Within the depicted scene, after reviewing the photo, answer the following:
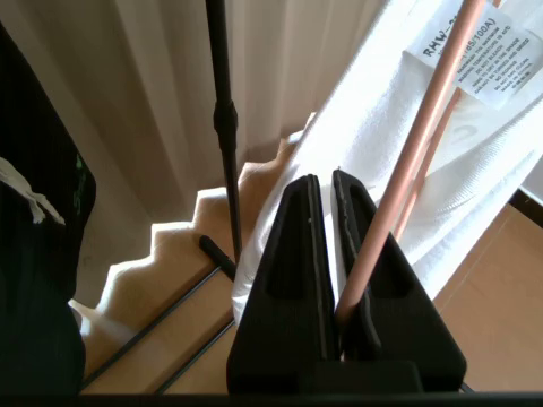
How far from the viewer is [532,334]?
1.163 meters

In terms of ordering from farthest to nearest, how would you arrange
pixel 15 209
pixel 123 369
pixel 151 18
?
pixel 123 369 > pixel 151 18 > pixel 15 209

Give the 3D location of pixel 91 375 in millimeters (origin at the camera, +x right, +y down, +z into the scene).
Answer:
(-519, 499, 1077)

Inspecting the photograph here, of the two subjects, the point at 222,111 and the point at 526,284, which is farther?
the point at 526,284

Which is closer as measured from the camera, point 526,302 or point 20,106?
point 20,106

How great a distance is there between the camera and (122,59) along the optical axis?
66.3 cm

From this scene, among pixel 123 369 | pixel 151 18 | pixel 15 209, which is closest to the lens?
pixel 15 209

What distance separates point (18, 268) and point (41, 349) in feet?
0.380

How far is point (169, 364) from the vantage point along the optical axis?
1110 mm

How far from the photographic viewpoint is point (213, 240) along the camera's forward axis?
1.305 m

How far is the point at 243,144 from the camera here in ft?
3.600

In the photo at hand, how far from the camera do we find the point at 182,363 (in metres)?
1.112

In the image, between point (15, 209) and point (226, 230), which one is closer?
point (15, 209)

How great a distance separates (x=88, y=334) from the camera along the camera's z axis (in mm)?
1135

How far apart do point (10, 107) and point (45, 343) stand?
273 mm

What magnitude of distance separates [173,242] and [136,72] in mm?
714

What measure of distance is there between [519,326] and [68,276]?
134.7 cm

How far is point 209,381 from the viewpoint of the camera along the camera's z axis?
108.5 centimetres

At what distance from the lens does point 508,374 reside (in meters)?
1.098

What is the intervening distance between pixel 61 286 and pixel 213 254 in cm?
76.2

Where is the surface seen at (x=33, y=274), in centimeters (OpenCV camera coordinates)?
(-26.3, 7.9, 41.8)

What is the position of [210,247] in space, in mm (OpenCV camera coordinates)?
(-204, 149, 1271)

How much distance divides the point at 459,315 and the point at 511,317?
187 mm
